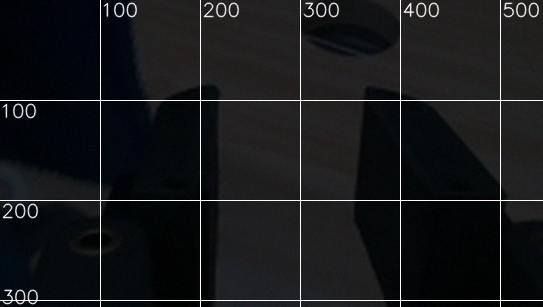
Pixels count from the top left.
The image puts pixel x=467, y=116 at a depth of 28.1 cm.
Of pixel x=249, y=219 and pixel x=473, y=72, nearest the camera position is pixel x=249, y=219.
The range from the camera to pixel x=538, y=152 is 26.8 cm.
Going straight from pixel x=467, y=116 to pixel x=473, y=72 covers 3.1 cm.
